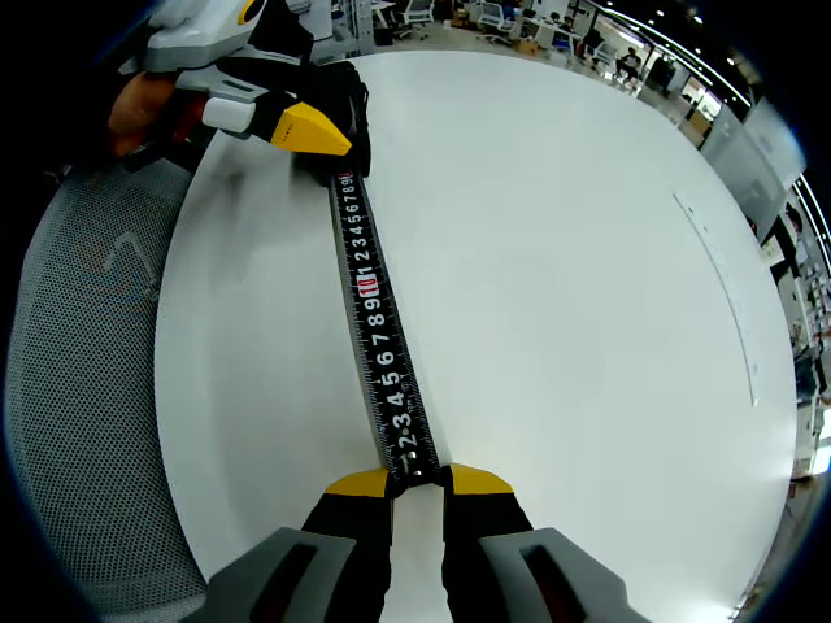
Prompt: The black tape measure located at (391, 388) — how wide is it in reality? (in centimetres)
Response: 2.3

